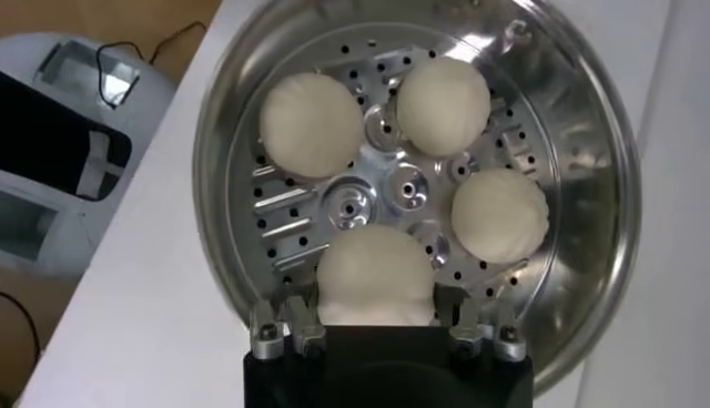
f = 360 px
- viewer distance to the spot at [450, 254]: 30 centimetres
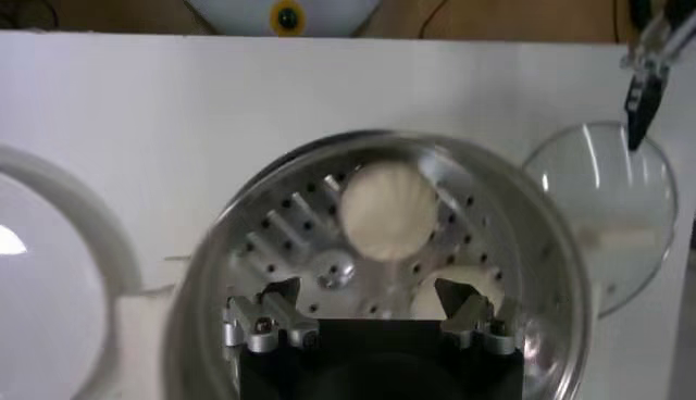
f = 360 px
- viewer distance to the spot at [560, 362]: 29 centimetres
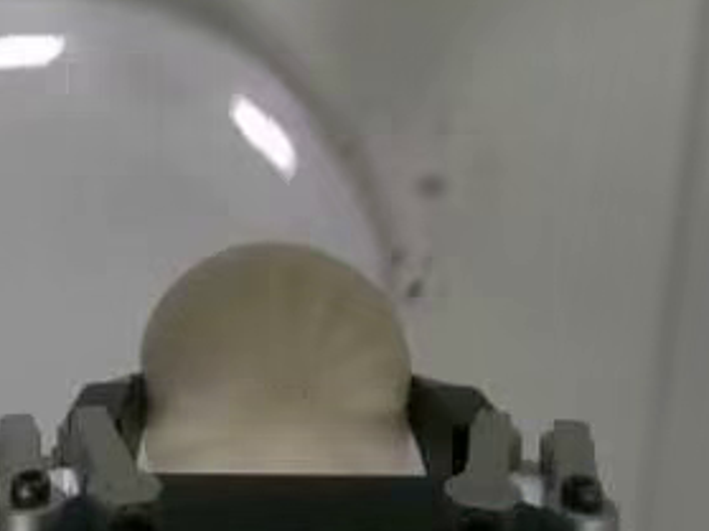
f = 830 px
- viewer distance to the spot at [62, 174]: 39 centimetres
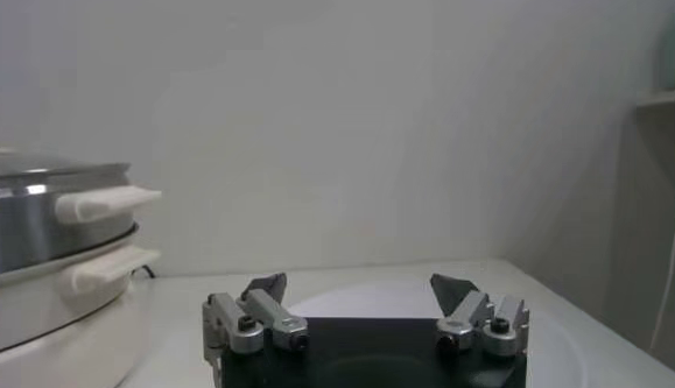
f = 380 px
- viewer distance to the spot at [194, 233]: 72 centimetres
